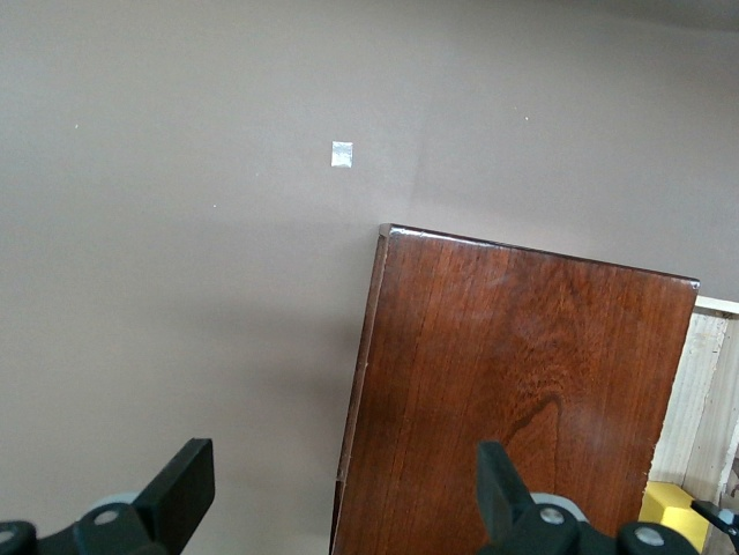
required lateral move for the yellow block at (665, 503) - right
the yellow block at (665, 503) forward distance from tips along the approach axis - 25.9 centimeters
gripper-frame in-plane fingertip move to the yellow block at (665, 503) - 29.8 centimeters to the right, 17.9 centimeters down
